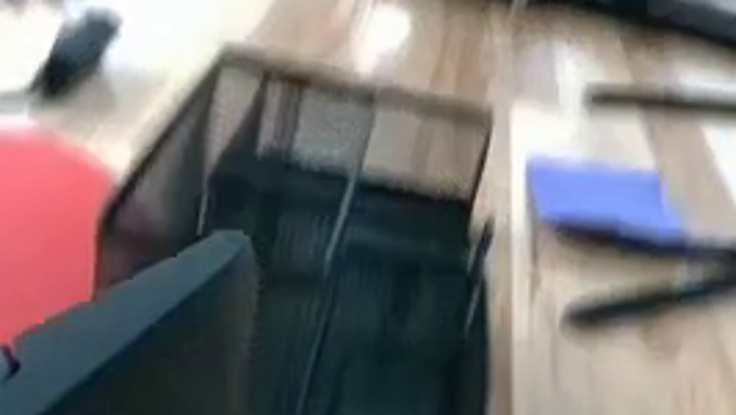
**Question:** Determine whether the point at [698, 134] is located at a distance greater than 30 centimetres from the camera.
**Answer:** yes

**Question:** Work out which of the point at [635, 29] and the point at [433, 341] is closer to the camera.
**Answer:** point at [433, 341]

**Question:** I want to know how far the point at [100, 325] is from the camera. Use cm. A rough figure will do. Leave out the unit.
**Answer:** 8

